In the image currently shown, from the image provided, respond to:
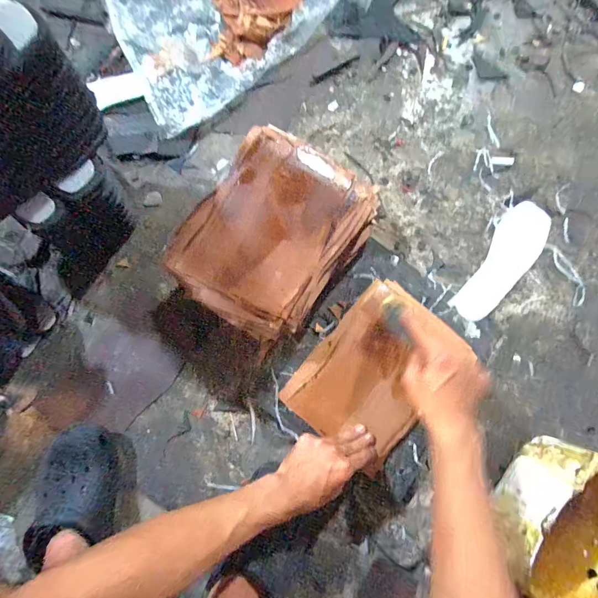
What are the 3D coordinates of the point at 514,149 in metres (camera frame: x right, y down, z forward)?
(0.389, -0.270, 0.621)

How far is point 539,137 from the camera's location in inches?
24.83

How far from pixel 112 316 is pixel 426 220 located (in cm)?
56.9

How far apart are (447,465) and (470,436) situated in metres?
0.039

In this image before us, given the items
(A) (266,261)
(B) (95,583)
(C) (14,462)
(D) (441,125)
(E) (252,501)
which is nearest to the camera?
(B) (95,583)

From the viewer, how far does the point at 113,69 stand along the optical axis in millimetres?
703

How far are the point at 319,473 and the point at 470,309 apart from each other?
351 mm

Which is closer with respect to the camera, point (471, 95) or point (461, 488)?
point (461, 488)

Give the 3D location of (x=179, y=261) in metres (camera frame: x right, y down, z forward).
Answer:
(-0.168, -0.053, 0.483)

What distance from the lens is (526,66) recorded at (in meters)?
0.656

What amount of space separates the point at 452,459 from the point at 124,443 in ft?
1.505

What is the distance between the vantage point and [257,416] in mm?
544

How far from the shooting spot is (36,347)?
61.0cm

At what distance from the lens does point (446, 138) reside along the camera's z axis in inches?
24.74

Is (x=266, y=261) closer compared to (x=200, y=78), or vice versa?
(x=266, y=261)

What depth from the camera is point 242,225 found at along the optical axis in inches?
18.62

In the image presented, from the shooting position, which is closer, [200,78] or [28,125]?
[28,125]

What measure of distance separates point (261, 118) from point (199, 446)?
577 mm

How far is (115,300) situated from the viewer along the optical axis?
23.43 inches

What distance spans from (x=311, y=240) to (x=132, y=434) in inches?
15.76

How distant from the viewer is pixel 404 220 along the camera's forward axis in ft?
1.999

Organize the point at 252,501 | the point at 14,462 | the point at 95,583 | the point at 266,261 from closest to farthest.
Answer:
the point at 95,583, the point at 252,501, the point at 266,261, the point at 14,462

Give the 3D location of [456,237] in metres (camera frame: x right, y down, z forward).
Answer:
(0.274, -0.107, 0.599)
